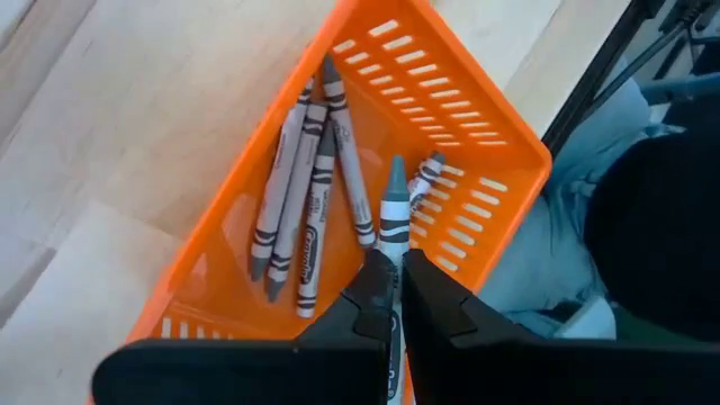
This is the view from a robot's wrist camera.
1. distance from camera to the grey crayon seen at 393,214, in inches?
4.0 inches.
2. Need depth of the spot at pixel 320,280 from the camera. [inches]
7.2 inches.
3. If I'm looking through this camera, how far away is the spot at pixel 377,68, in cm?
14.3 centimetres.
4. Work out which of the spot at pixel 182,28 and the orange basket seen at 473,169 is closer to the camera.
The spot at pixel 182,28.
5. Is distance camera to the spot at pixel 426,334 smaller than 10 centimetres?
Yes.
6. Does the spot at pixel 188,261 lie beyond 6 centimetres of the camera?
Yes.
